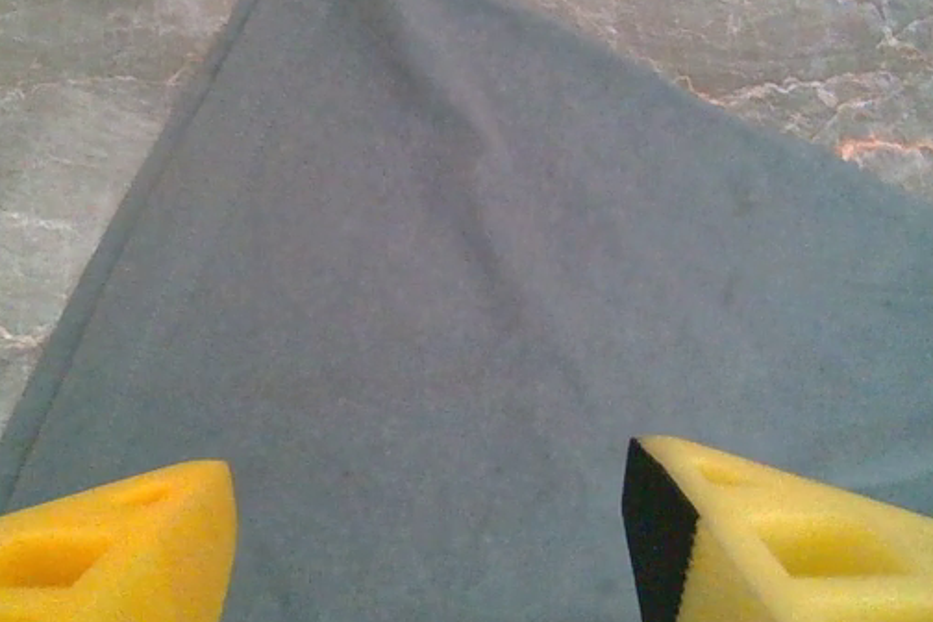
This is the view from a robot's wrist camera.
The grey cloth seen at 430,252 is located 14 cm from the end effector's fingertips.
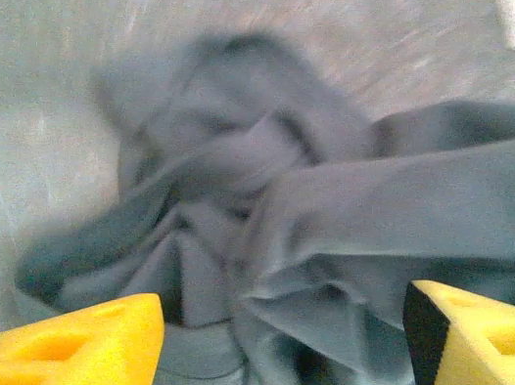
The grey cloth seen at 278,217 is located 5 cm from the end effector's fingertips.
